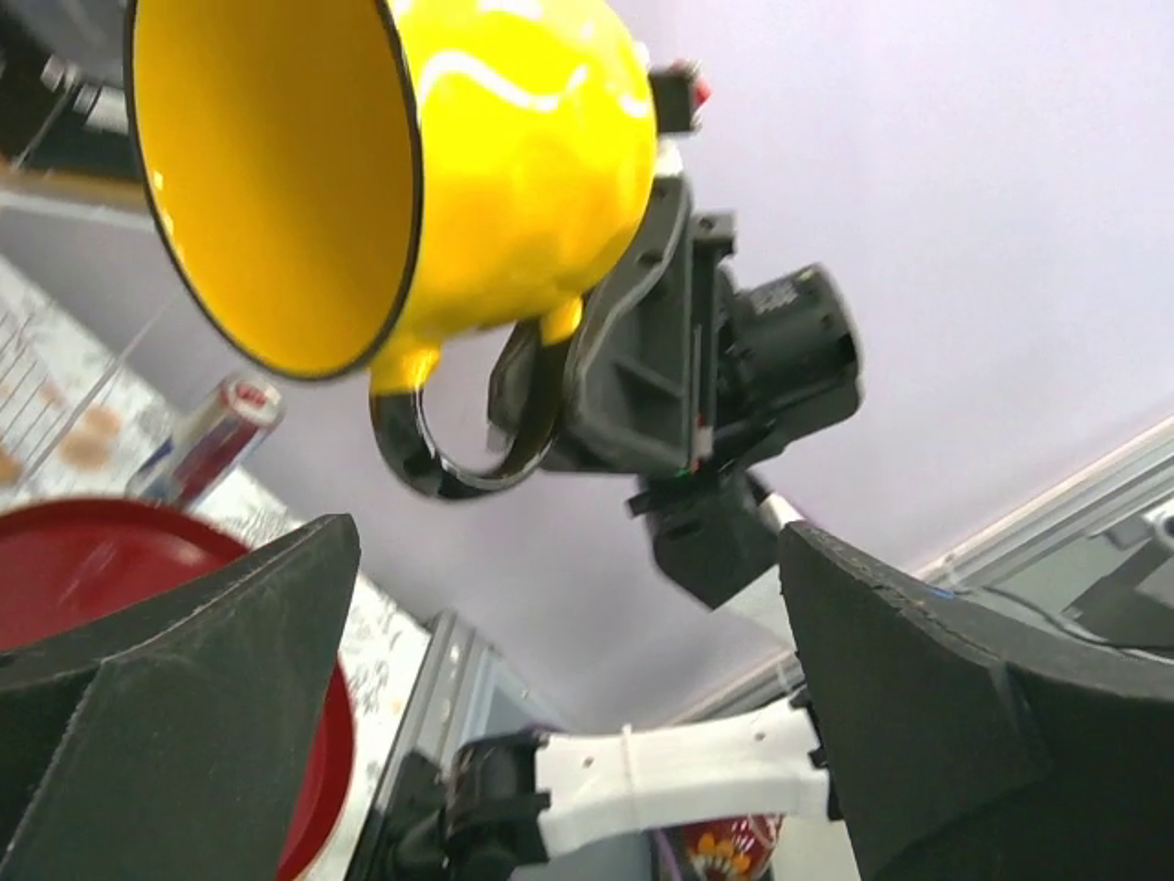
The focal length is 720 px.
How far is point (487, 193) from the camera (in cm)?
12.3
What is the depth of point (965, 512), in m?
0.712
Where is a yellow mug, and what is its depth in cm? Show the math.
Location: (386, 178)
Edge pixels: (169, 249), (624, 249)
Size in pixels = 624 - 169 = 455 px
Actual size ≈ 10.1 cm
Distance from the camera = focal length * actual size / size in pixels = 720 * 10.1 / 455 = 16.0 cm
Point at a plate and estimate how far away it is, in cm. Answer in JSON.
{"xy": [79, 558], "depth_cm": 49.6}
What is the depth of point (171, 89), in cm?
14.8
